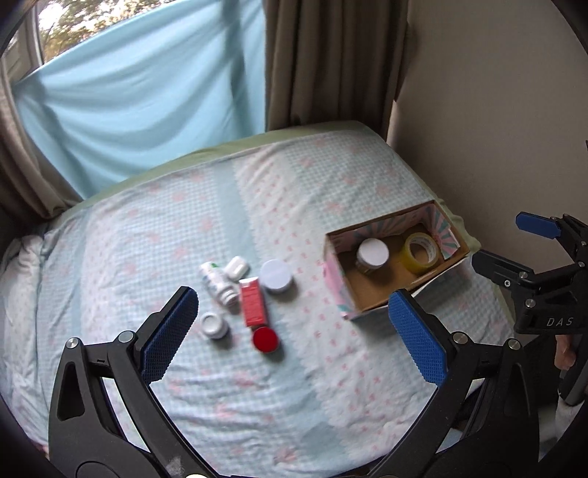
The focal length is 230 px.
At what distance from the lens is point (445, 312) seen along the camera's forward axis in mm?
427

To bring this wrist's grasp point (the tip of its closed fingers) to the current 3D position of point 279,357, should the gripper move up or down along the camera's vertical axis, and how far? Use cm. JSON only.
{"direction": "down", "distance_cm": 23.3}

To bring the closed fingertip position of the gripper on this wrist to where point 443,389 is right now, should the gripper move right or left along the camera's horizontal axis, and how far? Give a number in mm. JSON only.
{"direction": "right", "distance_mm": 44}

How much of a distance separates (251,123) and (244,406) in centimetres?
109.1

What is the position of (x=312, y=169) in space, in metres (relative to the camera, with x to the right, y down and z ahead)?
(0.058, -0.178, 0.704)

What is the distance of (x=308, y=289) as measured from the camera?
494 mm

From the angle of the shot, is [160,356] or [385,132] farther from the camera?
[385,132]

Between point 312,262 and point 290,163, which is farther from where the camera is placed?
point 290,163

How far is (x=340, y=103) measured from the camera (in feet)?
2.912

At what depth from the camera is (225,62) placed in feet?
2.387

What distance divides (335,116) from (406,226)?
632mm

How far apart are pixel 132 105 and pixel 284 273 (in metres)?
0.930

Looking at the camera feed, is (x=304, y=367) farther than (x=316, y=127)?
No

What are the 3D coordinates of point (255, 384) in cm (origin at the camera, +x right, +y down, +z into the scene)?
(-7.9, 31.9, 36.9)

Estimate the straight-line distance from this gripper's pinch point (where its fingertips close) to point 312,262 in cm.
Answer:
40.6

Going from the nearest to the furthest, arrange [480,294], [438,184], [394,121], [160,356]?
[160,356], [480,294], [438,184], [394,121]

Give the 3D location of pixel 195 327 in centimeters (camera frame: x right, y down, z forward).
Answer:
(-22.0, 22.6, 43.6)

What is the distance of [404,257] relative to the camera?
50.2 cm

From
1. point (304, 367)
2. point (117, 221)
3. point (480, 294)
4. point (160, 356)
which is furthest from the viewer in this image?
point (117, 221)

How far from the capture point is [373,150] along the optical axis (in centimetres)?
76.0

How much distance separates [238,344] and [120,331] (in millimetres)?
326

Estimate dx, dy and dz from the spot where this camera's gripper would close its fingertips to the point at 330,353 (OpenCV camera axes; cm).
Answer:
(7.5, 22.8, 27.9)

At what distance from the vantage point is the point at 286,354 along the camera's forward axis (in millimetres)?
411

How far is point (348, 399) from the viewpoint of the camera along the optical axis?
342 millimetres

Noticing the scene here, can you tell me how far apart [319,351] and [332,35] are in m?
0.973

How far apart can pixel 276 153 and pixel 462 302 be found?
725mm

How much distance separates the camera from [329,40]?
620 millimetres
